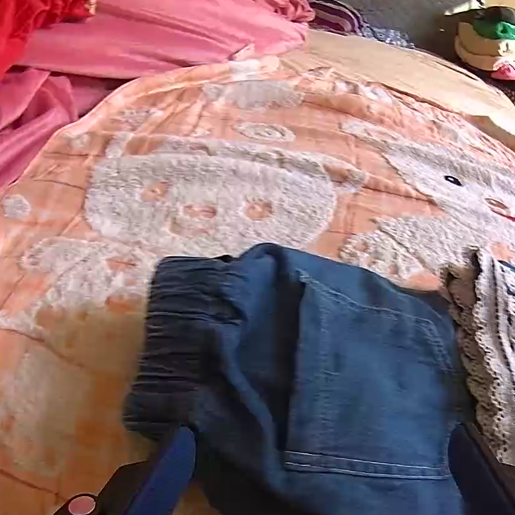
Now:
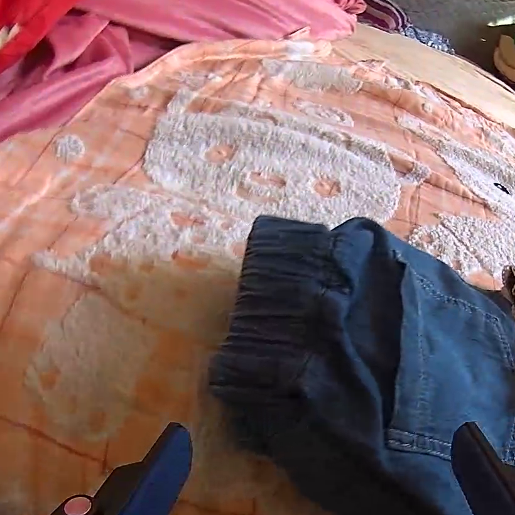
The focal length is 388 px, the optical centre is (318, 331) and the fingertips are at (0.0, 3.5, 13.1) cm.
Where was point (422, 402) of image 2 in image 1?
[323, 422]
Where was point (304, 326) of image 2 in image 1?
[197, 361]
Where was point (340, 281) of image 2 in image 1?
[232, 313]
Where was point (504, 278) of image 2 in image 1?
[442, 276]
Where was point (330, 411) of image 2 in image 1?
[222, 440]
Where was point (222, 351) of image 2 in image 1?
[134, 390]
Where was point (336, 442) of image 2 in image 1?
[233, 468]
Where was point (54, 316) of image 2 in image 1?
[8, 369]
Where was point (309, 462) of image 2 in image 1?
[221, 485]
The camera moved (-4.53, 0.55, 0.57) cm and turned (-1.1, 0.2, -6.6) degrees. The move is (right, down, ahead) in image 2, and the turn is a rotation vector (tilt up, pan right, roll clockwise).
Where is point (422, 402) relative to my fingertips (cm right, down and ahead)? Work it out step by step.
Match in image 1: (323, 422)
Lens distortion: small
Without the rotation = (323, 422) rotated by (1.1, -0.2, 6.6) degrees = (312, 414)
Shift in x = 312 − 422 = -110 px
Pixels from centre = 312 − 318 = -6 px
Depth = (focal length × move right − pixels from centre × move ahead) / shift = (388 × (-4.53) − (-6) × 0.57) / (-110) = (-1757.64 − (-3.42)) / (-110) = -1754.22 / (-110) = 15.9 cm
Right of the camera ≈ 4.5 cm
Down from the camera ≈ 3.1 cm
From the fingertips = (right, down, depth) − fingertips = (4.5, 3.1, 15.9) − (0.0, 3.5, 13.1) = (4.5, -0.4, 2.8) cm
Between the fingers? no
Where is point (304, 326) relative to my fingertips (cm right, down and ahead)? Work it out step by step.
Match in image 1: (197, 361)
Lens distortion: small
Without the rotation = (197, 361) rotated by (1.1, -0.2, 6.6) degrees = (193, 339)
Shift in x = 193 − 304 = -111 px
Pixels from centre = 193 − 318 = -125 px
Depth = (focal length × move right − pixels from centre × move ahead) / shift = (388 × (-4.53) − (-125) × 0.57) / (-111) = (-1757.64 − (-71.25)) / (-111) = -1686.39 / (-111) = 15.2 cm
Right of the camera = (x − centre x) × depth / focal length = (304 − 318) × 15.2 / 388 = -0.5 cm
Down from the camera = (y − centre y) × depth / focal length = (326 − 331) × 15.2 / 388 = -0.2 cm
From the fingertips = (right, down, depth) − fingertips = (-0.5, -0.2, 15.2) − (0.0, 3.5, 13.1) = (-0.5, -3.7, 2.1) cm
Between the fingers? no
